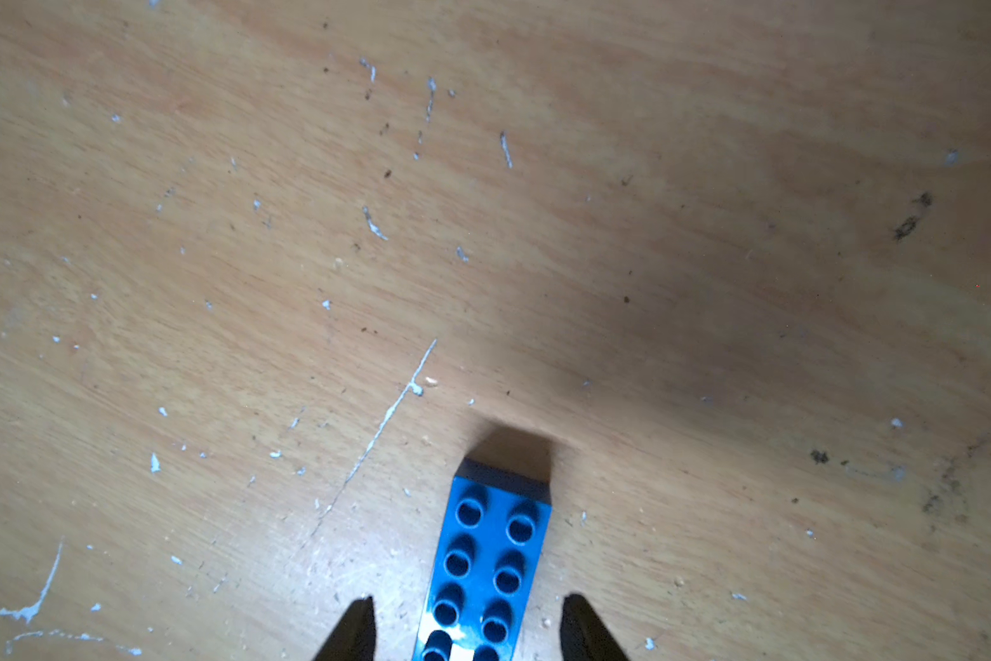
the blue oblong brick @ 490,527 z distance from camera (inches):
5
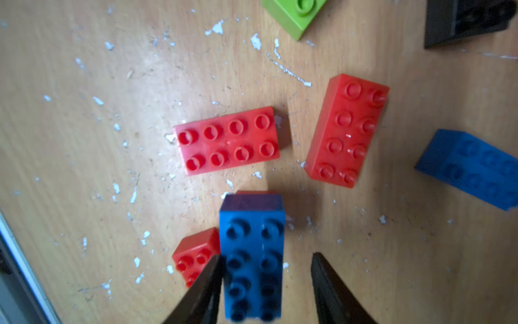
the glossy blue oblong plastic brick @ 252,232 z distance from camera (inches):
3
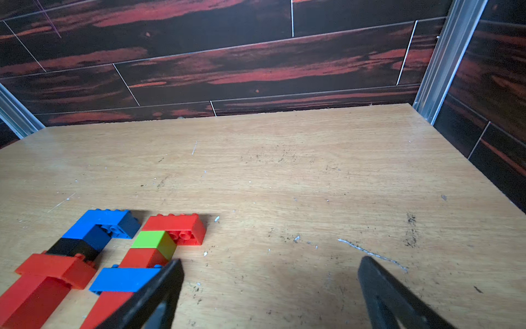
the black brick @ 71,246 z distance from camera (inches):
8
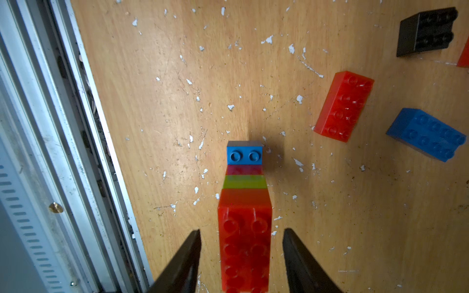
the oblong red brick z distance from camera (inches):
4
